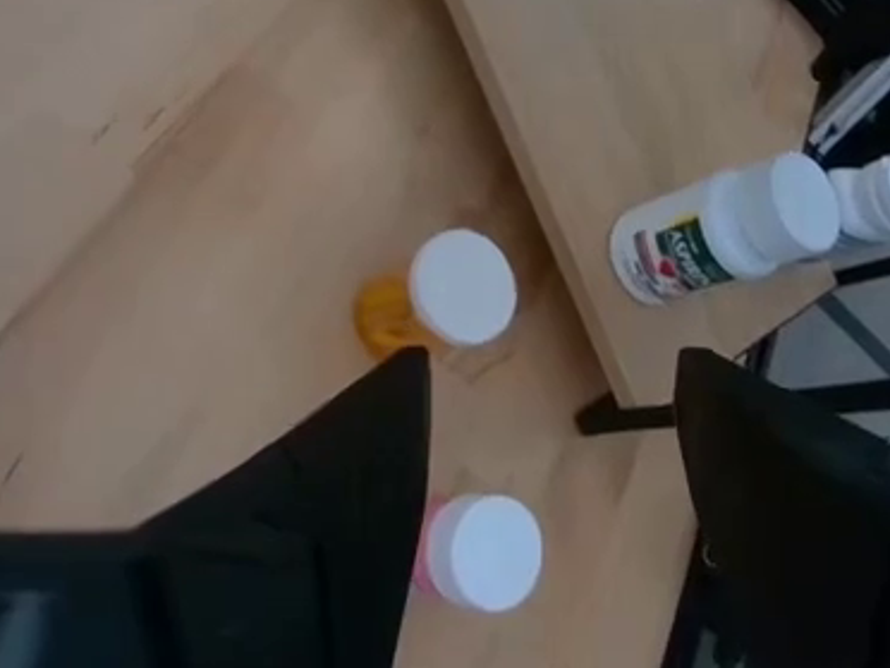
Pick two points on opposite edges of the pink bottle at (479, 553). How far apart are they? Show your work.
Physical span ≈ 3.8 cm
Opposite edges: (479, 494), (479, 611)
Span in the image = 611 − 494 = 117 px
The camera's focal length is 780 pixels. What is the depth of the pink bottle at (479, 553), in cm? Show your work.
Distance = focal length × physical span / span in the image = 780 × 3.8 / 117 = 25.3 cm
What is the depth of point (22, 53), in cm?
29.6
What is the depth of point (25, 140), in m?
0.289
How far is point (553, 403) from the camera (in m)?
0.393
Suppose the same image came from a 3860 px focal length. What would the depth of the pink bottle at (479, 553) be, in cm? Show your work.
Distance = focal length × physical span / span in the image = 3860 × 3.8 / 117 = 125.4 cm
